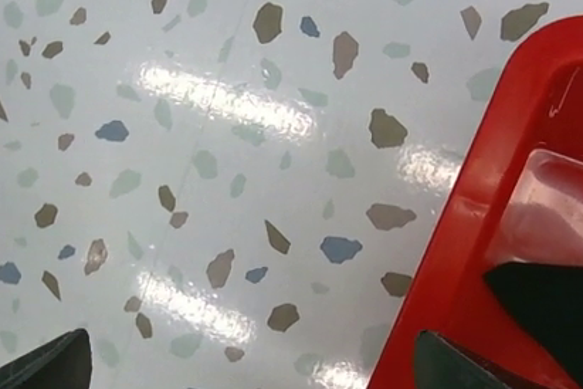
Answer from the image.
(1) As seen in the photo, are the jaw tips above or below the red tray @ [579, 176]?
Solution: below
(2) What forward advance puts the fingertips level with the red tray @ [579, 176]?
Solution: 9.1 centimetres
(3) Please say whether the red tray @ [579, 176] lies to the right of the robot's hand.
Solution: yes
